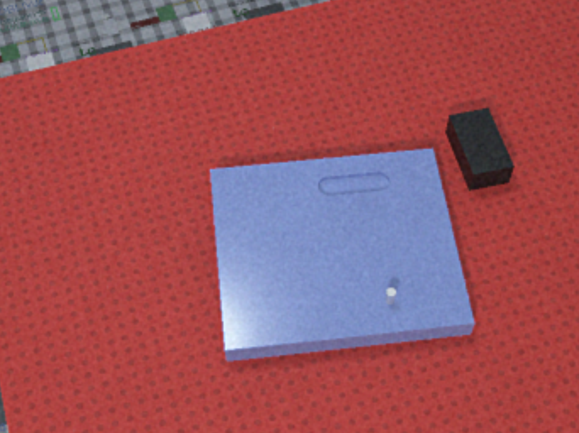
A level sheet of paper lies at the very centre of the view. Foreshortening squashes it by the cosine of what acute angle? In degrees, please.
34 degrees

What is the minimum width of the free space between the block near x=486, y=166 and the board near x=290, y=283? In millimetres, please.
18mm

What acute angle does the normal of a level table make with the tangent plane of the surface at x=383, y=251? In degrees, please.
90 degrees

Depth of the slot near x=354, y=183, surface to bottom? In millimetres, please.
3mm

